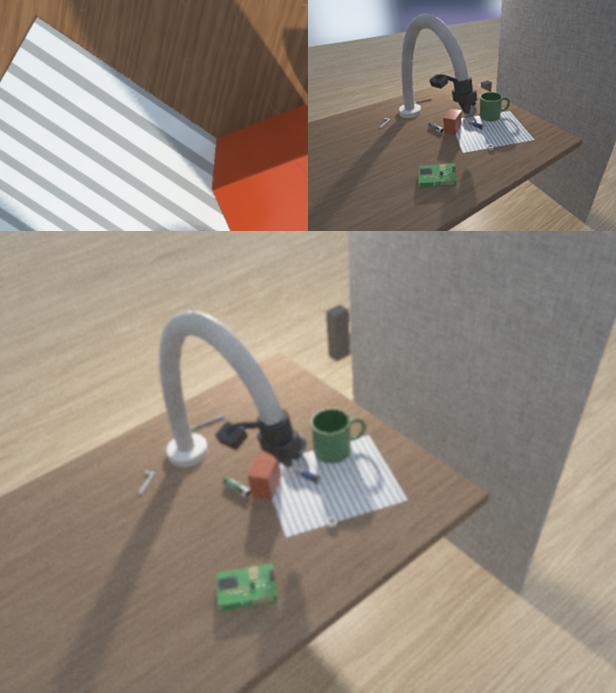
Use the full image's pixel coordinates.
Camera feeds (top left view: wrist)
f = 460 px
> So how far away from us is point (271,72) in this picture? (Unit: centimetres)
20.8 centimetres.
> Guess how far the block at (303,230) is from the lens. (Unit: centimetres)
15.2 centimetres.
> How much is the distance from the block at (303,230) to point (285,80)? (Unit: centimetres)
7.9 centimetres.
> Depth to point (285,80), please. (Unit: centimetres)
20.7 centimetres.
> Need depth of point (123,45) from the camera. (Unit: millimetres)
216 millimetres.
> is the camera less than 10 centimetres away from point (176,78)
No.
